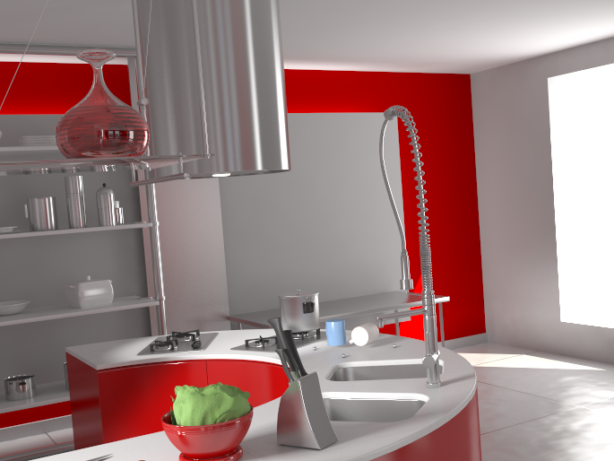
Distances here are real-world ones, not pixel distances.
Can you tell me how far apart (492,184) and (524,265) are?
846 millimetres

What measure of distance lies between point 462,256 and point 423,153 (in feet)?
3.49

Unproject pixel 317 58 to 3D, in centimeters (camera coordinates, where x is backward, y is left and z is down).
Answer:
(-624, -9, -134)

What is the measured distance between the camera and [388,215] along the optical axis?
676 cm

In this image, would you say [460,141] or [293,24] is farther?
[460,141]

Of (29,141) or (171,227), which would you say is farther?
(171,227)

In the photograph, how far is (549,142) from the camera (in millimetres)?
6733

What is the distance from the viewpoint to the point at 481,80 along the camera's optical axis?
7435mm

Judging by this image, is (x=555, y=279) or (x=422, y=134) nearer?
(x=555, y=279)

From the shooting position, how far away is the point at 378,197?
672 centimetres

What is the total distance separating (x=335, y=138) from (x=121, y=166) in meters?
4.63

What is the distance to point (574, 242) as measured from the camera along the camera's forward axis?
685 centimetres

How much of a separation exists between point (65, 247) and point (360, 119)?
2581 millimetres

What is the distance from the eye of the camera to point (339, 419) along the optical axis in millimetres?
2582

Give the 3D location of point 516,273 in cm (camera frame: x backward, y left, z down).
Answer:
(-722, -193, 40)

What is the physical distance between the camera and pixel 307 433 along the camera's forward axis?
201 centimetres

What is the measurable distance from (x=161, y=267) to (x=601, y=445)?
9.94ft

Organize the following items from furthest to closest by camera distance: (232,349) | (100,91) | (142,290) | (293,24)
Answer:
(142,290)
(293,24)
(232,349)
(100,91)

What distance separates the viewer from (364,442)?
203 centimetres

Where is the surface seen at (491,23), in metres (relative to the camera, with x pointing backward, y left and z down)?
(-5.30, -1.24, -1.39)

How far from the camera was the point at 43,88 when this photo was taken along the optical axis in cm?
574

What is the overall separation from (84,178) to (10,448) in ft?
6.13

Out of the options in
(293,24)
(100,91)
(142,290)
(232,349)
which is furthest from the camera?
(142,290)
